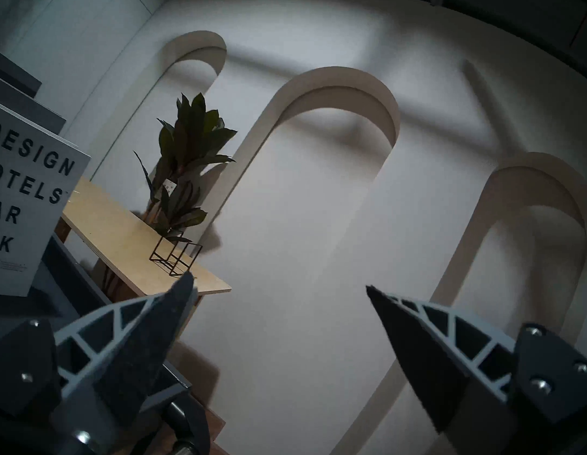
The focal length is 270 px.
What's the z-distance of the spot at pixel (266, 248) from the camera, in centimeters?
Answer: 158cm
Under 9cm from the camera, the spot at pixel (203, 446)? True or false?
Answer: false
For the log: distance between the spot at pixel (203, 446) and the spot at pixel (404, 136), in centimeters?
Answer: 149cm
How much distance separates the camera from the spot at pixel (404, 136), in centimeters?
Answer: 136cm
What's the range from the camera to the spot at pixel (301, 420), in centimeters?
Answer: 117cm
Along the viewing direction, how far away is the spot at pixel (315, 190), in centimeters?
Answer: 159cm
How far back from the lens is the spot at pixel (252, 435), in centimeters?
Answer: 121cm
